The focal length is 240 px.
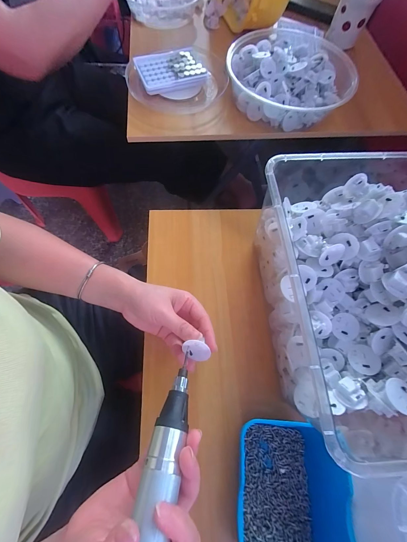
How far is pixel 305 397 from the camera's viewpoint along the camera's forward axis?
267mm

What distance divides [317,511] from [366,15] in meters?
1.003

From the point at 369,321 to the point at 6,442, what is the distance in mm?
380

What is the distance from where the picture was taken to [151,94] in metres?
0.455

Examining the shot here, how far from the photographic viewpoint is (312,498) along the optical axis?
11.18 inches

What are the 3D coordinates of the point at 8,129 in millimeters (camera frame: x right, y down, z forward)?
(-456, -330, 522)

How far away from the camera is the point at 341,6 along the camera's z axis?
0.594 m

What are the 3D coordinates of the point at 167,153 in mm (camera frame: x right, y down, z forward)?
(-103, -330, 644)

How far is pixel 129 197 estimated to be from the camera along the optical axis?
984 mm

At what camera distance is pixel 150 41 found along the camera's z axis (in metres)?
0.623

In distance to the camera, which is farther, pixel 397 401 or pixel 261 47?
pixel 261 47

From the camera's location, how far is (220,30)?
60.1 centimetres

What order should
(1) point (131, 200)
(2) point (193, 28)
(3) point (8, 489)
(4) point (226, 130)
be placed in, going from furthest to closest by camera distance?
(1) point (131, 200) > (2) point (193, 28) > (4) point (226, 130) > (3) point (8, 489)

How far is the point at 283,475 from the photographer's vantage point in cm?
29.2

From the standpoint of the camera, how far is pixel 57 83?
0.603 m

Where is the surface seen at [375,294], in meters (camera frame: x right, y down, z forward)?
(0.213, 0.028, 0.304)

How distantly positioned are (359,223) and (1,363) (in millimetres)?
401

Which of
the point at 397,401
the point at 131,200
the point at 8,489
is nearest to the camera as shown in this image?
the point at 8,489

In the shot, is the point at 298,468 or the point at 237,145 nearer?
the point at 298,468

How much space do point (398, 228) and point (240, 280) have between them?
0.207 metres

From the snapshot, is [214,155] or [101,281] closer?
[101,281]

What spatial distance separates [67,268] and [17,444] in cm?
17.9

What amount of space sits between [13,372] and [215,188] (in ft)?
2.322
